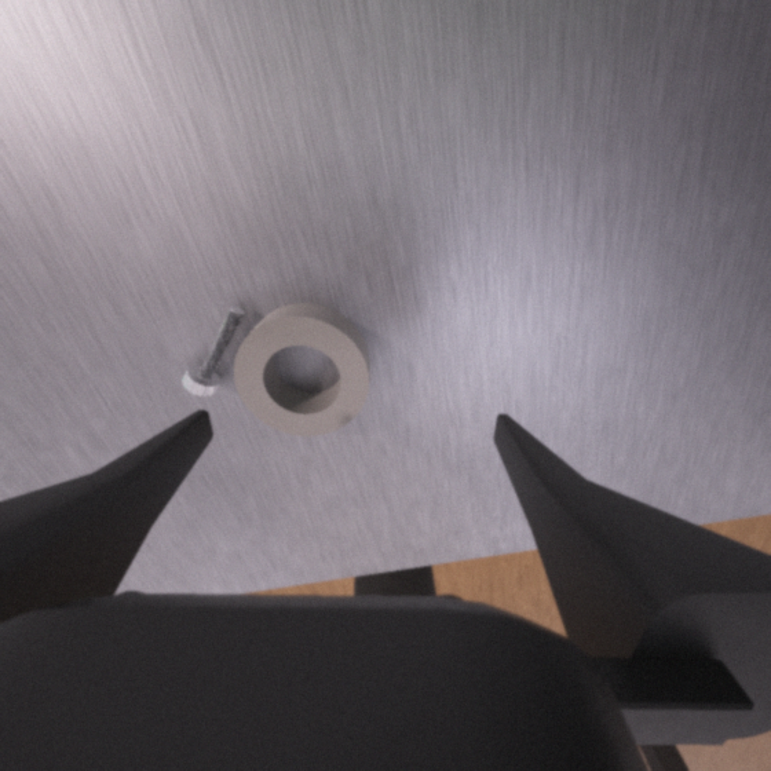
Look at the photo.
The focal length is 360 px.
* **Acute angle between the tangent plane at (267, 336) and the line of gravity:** 90°
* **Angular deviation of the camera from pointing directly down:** 28°
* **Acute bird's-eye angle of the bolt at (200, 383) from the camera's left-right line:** 56°
